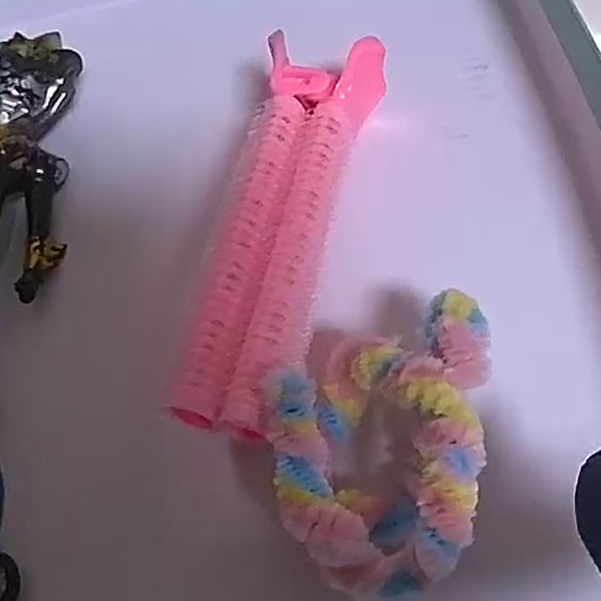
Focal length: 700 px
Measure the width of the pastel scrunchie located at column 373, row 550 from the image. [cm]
4.0 centimeters
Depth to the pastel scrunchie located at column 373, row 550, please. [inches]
4.7 inches
